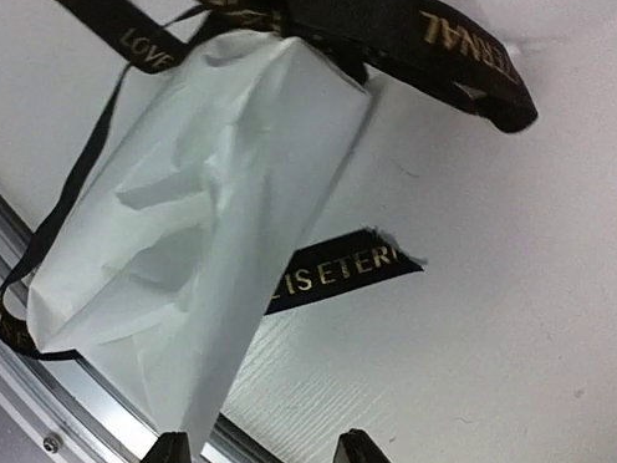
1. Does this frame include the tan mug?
no
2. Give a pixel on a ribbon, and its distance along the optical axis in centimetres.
(432, 31), 13.1 cm
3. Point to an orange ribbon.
can't see any orange ribbon
